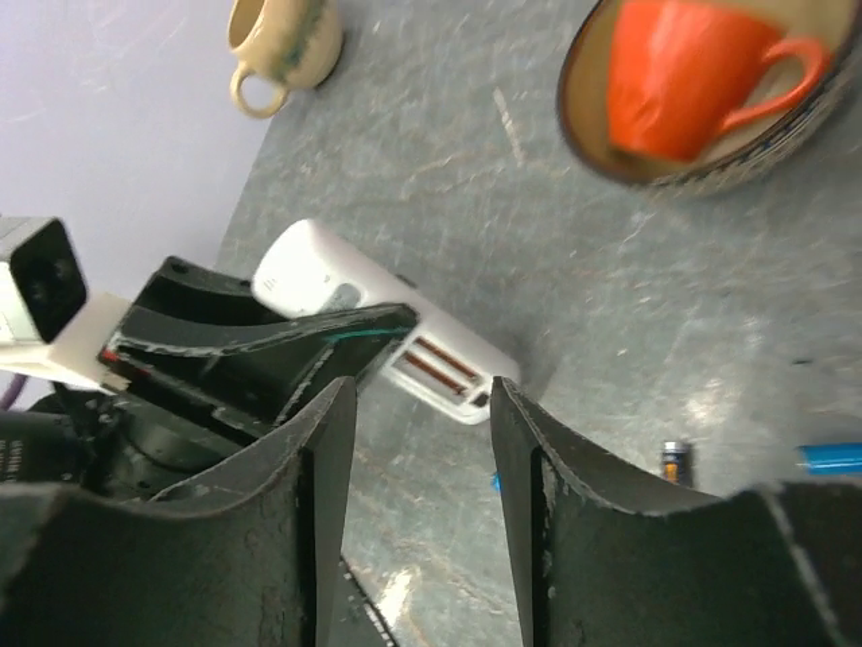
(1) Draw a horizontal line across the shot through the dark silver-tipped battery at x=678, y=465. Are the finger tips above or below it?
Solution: In the shot, the finger tips are above the dark silver-tipped battery at x=678, y=465.
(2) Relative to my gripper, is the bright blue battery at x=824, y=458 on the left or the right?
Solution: From the hand's current position, the bright blue battery at x=824, y=458 is to the right.
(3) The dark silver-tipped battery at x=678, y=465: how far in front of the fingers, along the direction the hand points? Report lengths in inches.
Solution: The gripper's remaining advance to be level with the dark silver-tipped battery at x=678, y=465 is 0.5in.
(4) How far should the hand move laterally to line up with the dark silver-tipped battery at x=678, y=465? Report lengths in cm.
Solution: Lining my fingers up with the dark silver-tipped battery at x=678, y=465 takes a sideways move of 10.7cm to the right.
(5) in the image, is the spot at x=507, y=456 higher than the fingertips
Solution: No.
